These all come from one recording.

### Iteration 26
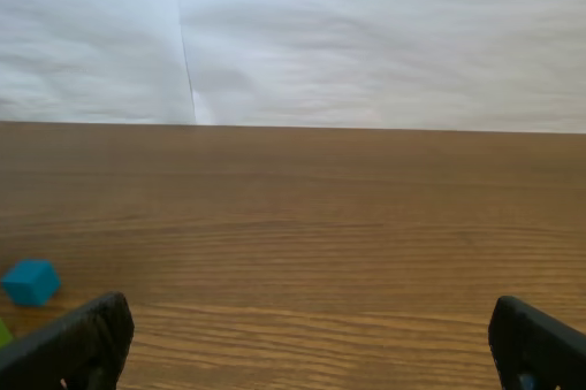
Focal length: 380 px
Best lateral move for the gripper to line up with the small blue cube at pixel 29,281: left.

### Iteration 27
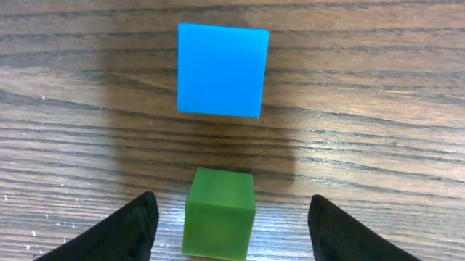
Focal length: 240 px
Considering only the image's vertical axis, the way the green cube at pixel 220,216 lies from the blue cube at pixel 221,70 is down.
